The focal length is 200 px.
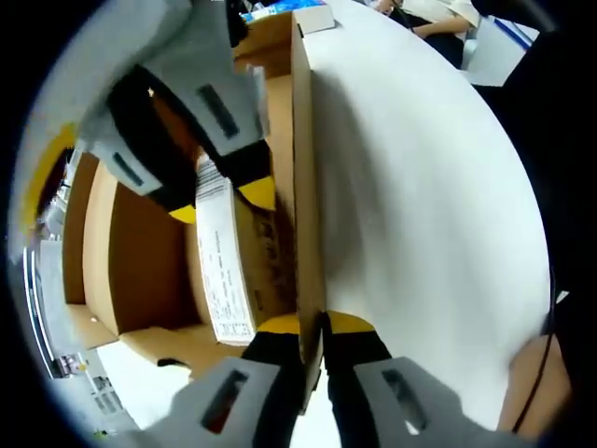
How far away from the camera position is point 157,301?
0.452ft

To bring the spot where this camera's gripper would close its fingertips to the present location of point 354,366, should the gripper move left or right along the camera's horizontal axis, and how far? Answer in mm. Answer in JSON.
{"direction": "right", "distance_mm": 18}

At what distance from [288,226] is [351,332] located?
10.0 centimetres

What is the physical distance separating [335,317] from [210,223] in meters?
0.09

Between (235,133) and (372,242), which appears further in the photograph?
(372,242)

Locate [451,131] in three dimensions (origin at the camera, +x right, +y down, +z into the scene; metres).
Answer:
(0.144, -0.098, 0.146)

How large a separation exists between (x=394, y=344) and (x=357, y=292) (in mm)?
57

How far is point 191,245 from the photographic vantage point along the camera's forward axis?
18.1cm

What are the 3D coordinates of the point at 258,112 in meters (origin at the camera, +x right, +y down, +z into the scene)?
(-0.022, -0.048, 0.071)

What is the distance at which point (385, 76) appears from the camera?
17.0 centimetres

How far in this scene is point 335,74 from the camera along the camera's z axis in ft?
0.60

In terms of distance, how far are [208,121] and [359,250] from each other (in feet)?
0.43

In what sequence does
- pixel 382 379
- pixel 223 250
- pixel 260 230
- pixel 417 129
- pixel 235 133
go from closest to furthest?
1. pixel 382 379
2. pixel 235 133
3. pixel 223 250
4. pixel 260 230
5. pixel 417 129

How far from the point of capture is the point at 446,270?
0.430 feet

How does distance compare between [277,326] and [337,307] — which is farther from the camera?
[337,307]

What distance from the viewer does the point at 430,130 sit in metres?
0.15

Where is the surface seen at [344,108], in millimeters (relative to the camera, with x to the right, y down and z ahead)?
(33, -119, 172)

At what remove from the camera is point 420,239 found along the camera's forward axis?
0.14 meters

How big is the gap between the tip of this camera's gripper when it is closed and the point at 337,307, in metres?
0.03

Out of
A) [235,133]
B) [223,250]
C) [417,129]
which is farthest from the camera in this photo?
[417,129]

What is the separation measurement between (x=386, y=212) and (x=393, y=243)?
2.5 cm

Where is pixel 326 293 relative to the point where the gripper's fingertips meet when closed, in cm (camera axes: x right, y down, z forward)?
(1.5, 0.2, 2.3)

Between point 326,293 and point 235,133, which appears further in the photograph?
point 326,293

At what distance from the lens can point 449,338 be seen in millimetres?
119

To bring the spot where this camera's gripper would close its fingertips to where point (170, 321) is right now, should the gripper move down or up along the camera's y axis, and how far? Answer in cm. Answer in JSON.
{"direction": "down", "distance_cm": 4.7}

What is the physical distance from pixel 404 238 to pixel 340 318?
8.4cm

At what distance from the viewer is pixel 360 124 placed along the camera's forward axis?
0.542 ft
